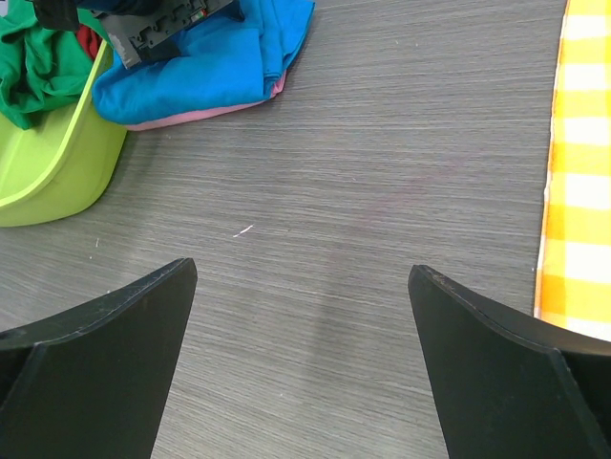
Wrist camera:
i need the depth for pixel <593, 136>
26.4 centimetres.
i need the depth for pixel <93, 376>
8.0 centimetres.
i need the depth for pixel <581, 350>
6.5 centimetres.
